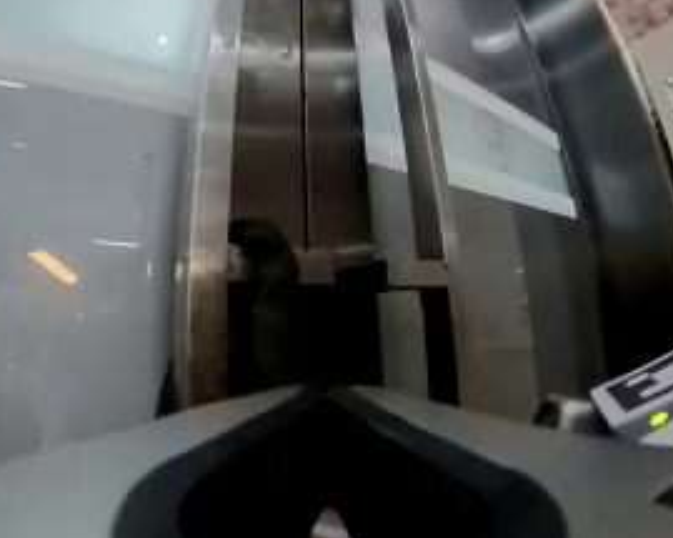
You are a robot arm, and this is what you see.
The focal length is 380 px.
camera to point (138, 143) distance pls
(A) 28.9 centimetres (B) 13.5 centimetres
(A) 28.9 centimetres
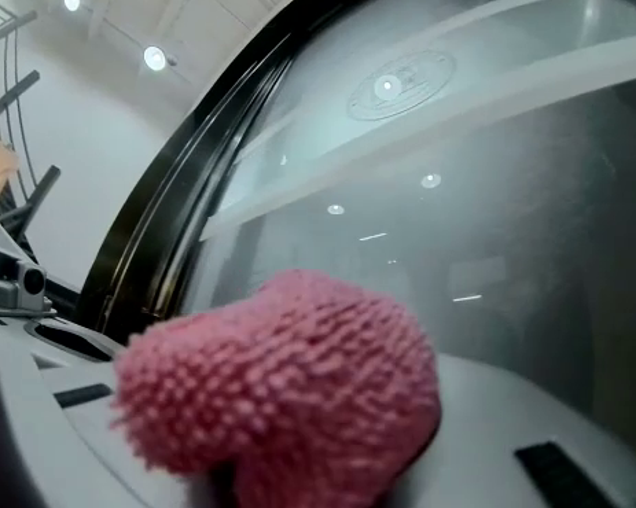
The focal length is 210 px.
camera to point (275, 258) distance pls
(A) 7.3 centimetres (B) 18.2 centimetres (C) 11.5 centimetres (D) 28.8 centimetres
(B) 18.2 centimetres
